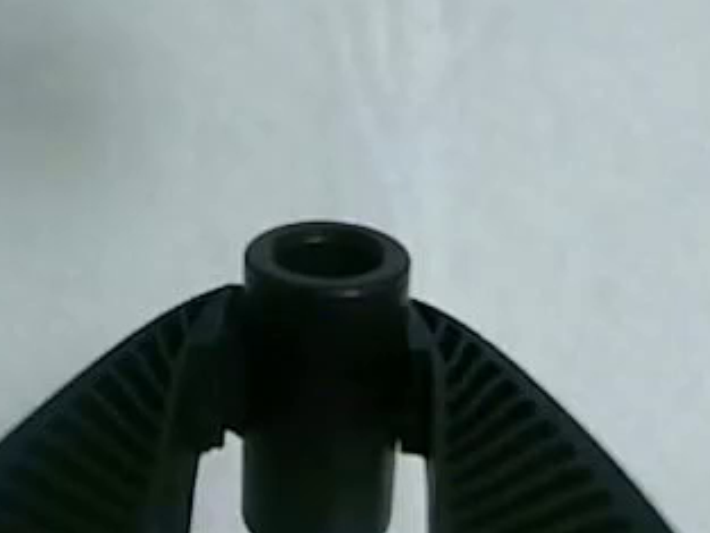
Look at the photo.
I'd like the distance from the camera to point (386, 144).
19.2 cm

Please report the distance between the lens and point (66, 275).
19.5 cm

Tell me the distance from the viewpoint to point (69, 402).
11.1 cm

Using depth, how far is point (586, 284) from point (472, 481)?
10.6 cm

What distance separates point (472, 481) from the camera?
10.1 cm

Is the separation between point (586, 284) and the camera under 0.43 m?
yes

